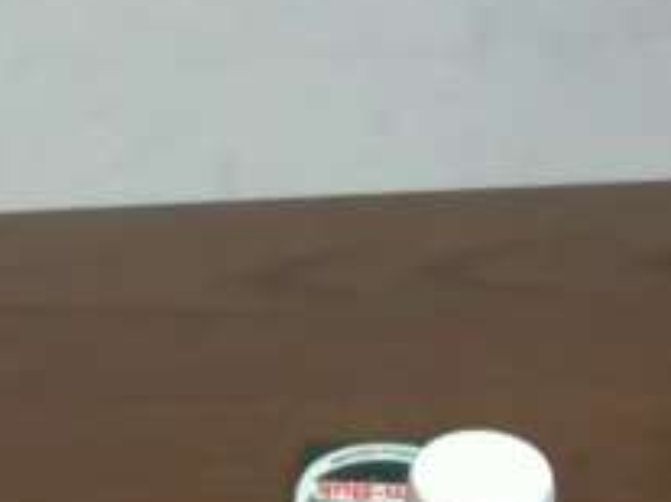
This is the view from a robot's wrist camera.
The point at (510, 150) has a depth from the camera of 24.2 inches.
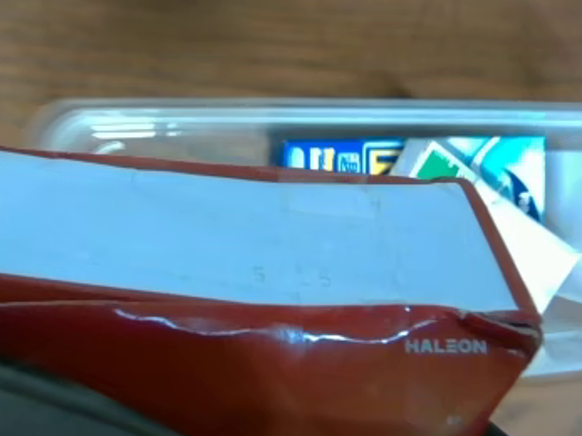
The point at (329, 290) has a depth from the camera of 2.4 inches.
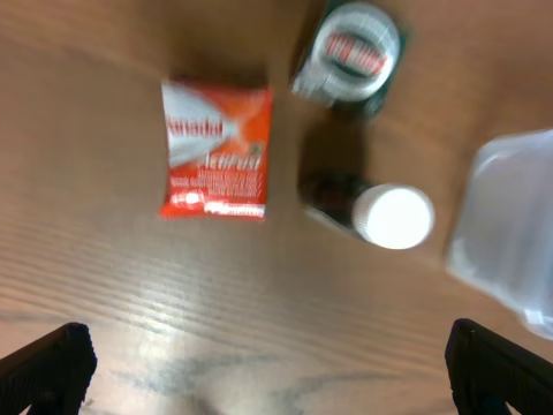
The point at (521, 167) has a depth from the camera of 9.8 inches.
